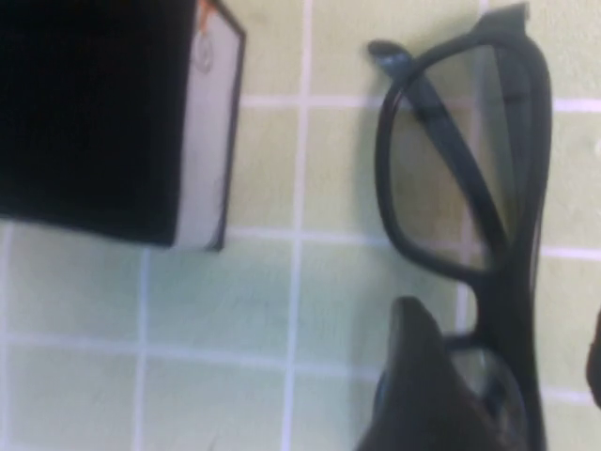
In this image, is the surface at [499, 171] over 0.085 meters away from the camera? Yes
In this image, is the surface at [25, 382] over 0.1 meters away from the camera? Yes
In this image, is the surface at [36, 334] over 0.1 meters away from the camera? Yes
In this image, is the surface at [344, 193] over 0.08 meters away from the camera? Yes
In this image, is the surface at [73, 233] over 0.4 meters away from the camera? No
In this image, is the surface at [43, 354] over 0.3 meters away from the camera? No
